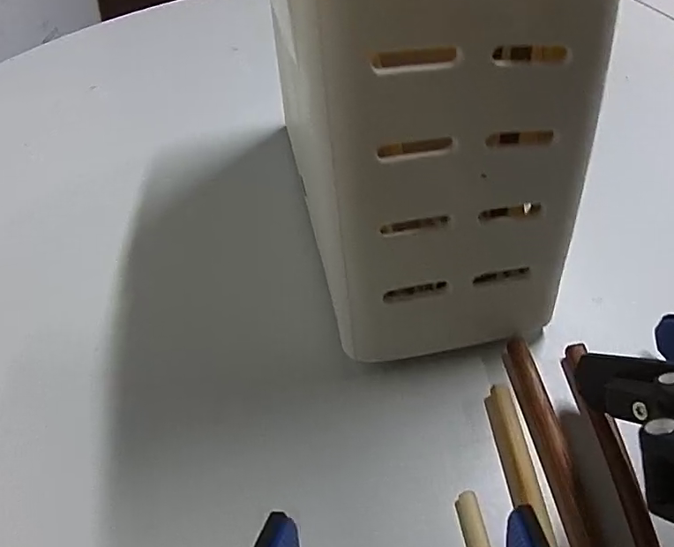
Query: Pixel [355, 41] closer than 9 inches to the lens?
Result: yes
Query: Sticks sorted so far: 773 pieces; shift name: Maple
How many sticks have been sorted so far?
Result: 773 pieces
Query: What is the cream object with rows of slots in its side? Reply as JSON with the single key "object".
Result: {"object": "slotted plastic container"}
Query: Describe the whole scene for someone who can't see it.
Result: A cream plastic container with slots in its side stands on a white table, casting a broad shadow to the left. Several thin sticks, some pale and some dark reddish brown, lie near its base. Black and blue gripper parts show at the bottom and right edges of the view.
Query: how far is the cream slotted utensil holder located at [459, 95] from pixel [355, 41] in real life
In inches, please. Round it. Leave out the unit.
Result: 1
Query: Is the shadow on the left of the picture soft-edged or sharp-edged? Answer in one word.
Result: Soft
